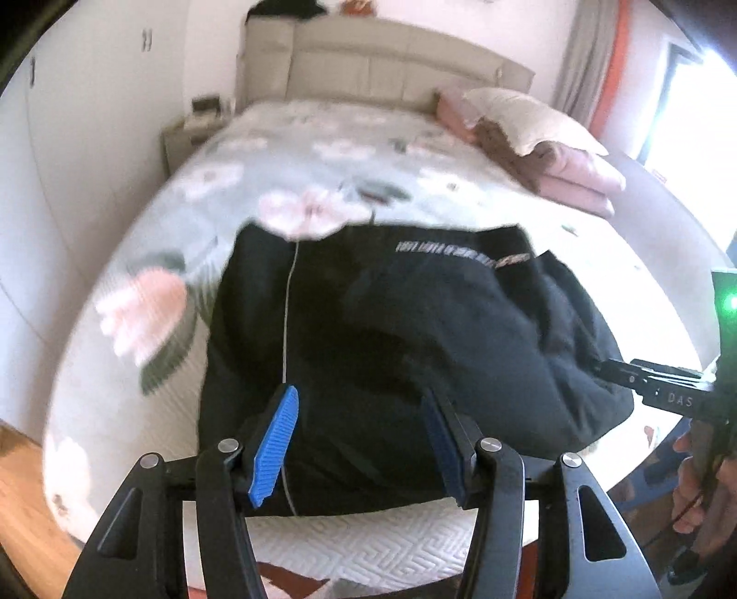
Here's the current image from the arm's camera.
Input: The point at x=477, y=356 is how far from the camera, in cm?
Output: 21.7 cm
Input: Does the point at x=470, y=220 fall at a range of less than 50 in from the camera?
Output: yes
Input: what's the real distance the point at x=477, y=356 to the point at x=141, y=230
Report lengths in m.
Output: 0.588 m
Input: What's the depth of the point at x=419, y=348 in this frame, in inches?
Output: 8.3 in
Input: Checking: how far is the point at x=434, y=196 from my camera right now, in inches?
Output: 23.8 in
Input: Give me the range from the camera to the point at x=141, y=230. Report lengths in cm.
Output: 40.6 cm
